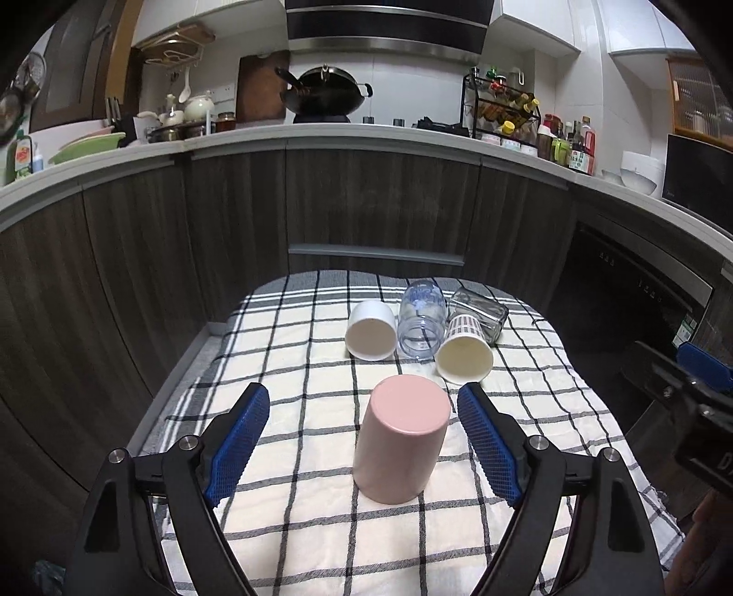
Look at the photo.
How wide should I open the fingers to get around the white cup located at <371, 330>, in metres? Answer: about 0.063 m
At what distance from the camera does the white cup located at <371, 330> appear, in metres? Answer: about 0.357 m
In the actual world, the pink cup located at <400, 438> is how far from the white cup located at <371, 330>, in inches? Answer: about 7.9 in
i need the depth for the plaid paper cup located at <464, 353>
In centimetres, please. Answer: about 33.3 cm
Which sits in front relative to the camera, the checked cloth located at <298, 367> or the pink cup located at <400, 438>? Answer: the pink cup
